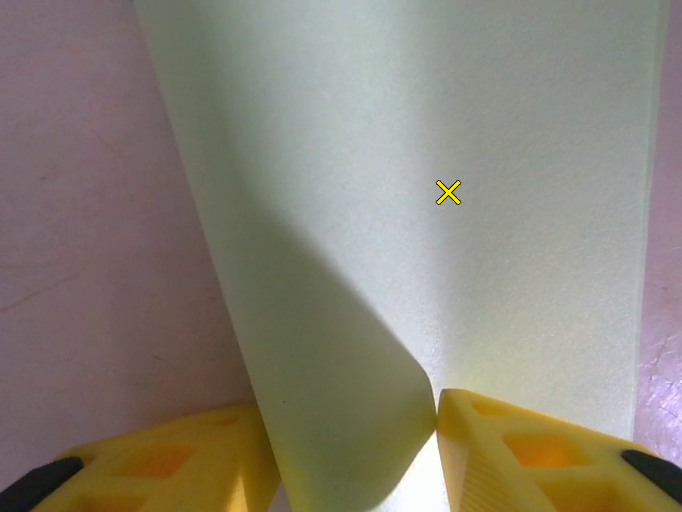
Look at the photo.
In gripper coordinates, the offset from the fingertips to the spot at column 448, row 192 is 0.018 m right, 0.049 m up and 0.005 m forward.
